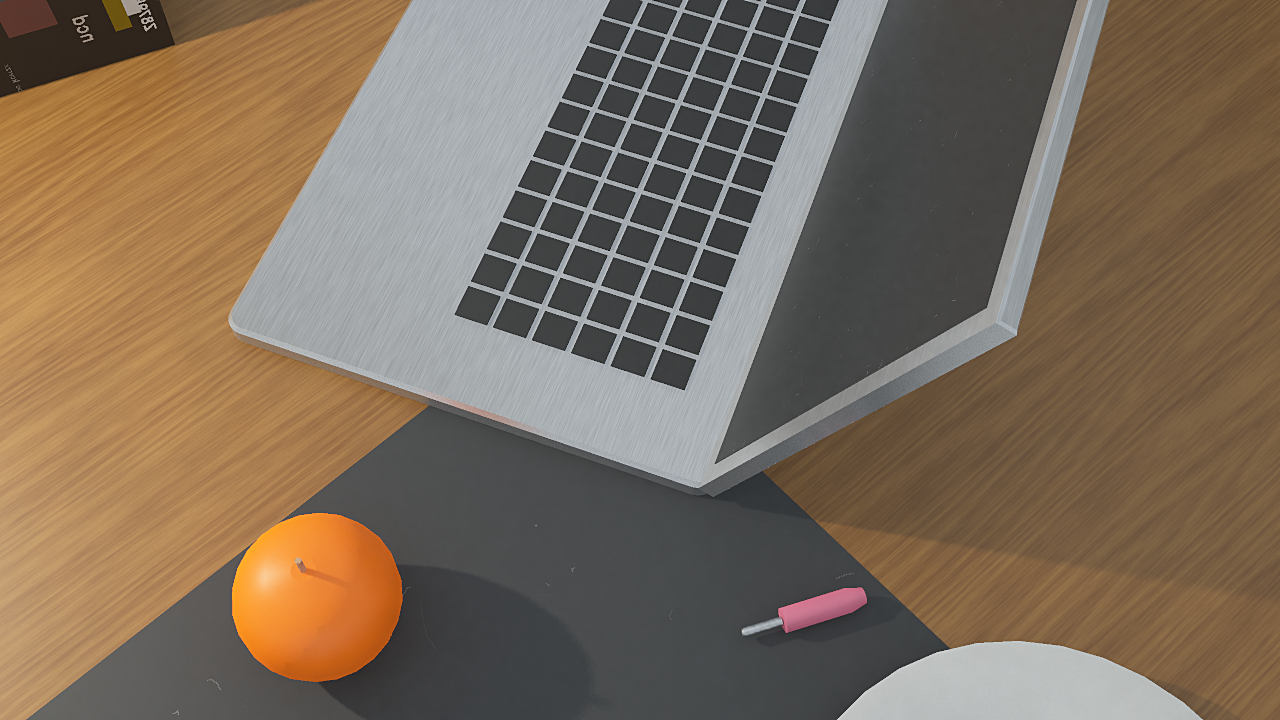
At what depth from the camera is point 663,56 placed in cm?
73.6

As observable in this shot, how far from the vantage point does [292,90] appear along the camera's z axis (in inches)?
29.13

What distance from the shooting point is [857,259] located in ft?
1.919

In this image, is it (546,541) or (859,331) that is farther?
(546,541)

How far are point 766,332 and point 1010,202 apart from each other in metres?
0.188

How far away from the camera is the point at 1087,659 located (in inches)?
23.12

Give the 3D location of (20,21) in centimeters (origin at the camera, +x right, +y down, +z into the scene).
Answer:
(-29.8, -16.3, 70.1)

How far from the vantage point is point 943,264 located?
0.500 m

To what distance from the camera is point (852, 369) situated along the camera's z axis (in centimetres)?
52.9

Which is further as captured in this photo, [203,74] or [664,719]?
[203,74]

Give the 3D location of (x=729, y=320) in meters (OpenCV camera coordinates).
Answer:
(0.041, -0.018, 0.664)

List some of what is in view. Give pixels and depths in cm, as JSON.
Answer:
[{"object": "laptop", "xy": [679, 216], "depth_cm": 69.0}]

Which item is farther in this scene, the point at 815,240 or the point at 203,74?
the point at 203,74

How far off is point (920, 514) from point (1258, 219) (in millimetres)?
237

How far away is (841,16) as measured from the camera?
75.1cm

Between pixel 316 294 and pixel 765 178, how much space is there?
0.219m

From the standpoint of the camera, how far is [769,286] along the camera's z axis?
67.3 cm

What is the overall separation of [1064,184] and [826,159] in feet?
0.396
